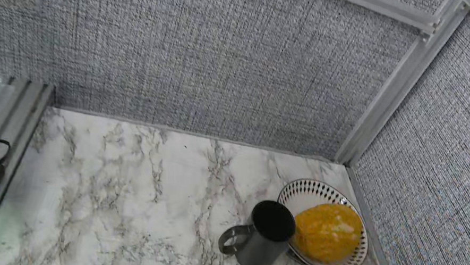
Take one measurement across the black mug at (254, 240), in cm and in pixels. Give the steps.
True span ~ 12.0 cm
Edges: (236, 259), (287, 208)
Span in pixels = sqrt((287 - 236)**2 + (259 - 208)**2) = 72 px
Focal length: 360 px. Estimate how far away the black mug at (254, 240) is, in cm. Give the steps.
Distance from the camera = focal length * true span / span in pixels = 360 * 12.0 / 72 = 60.0 cm
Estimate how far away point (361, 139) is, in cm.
94.7
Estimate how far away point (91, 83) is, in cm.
75.8
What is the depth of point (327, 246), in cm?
66.9
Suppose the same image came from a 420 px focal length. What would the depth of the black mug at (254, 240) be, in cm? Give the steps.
Distance from the camera = focal length * true span / span in pixels = 420 * 12.0 / 72 = 70.0 cm
